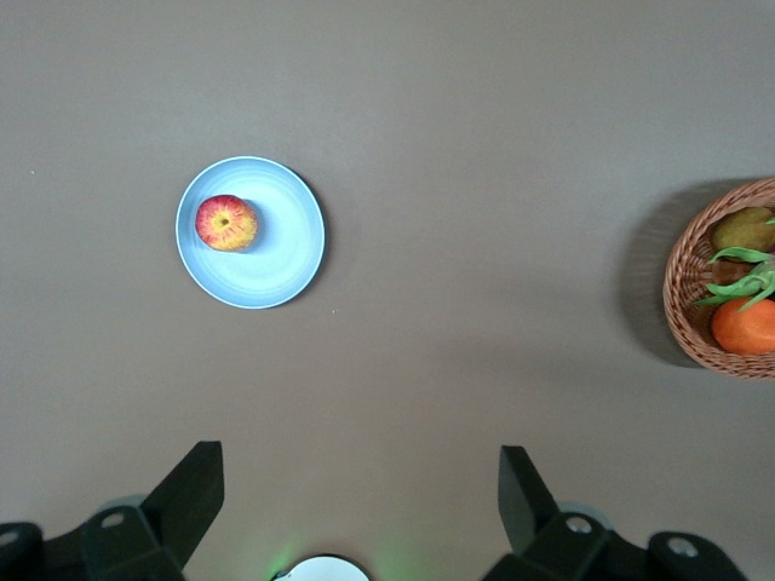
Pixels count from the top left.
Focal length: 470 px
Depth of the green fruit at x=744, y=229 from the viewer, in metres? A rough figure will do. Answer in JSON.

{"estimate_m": 0.55}

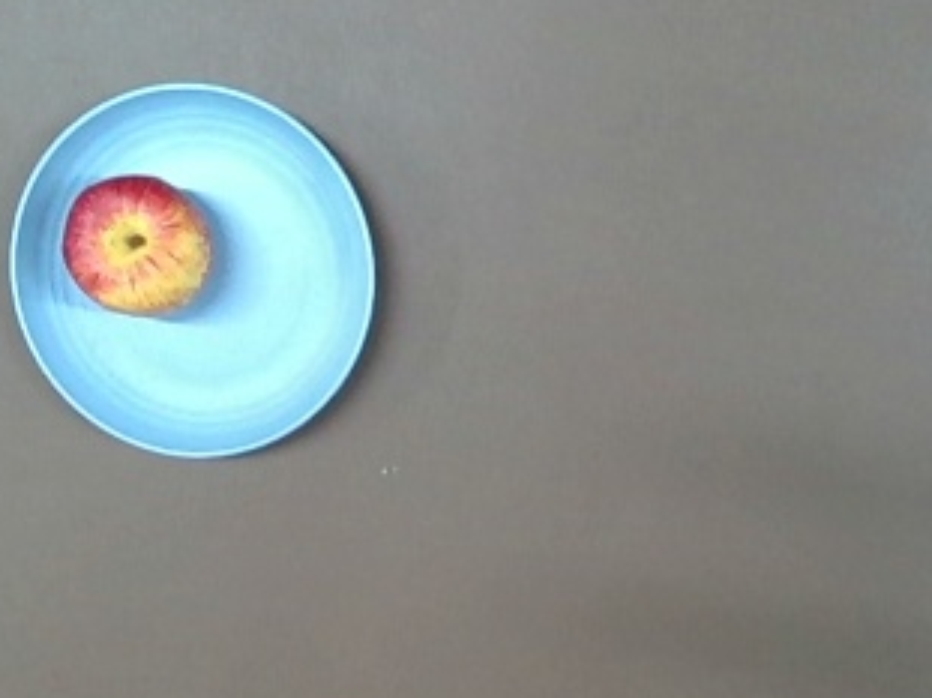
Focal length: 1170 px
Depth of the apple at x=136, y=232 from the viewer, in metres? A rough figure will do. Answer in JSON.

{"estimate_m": 0.58}

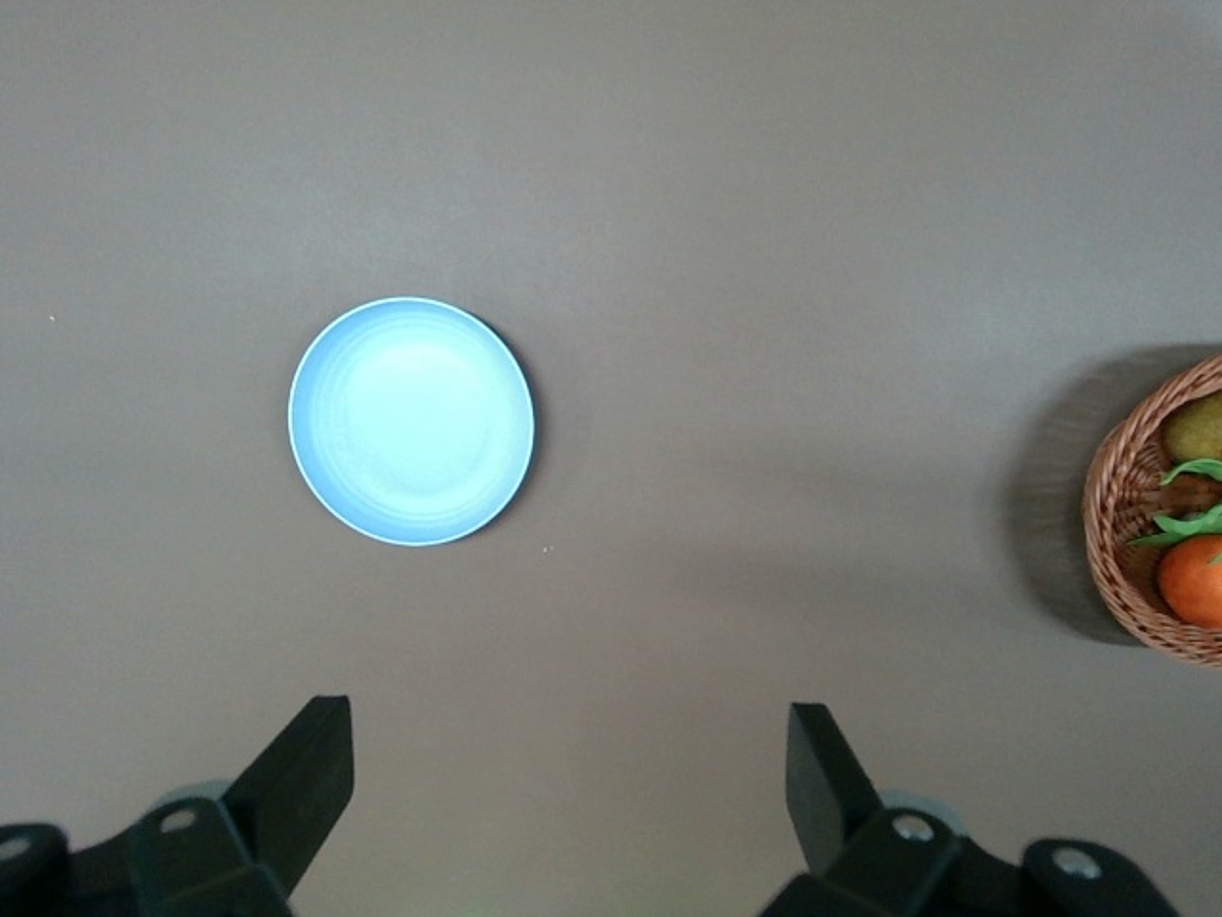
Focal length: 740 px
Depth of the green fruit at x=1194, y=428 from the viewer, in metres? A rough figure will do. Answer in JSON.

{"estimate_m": 0.54}

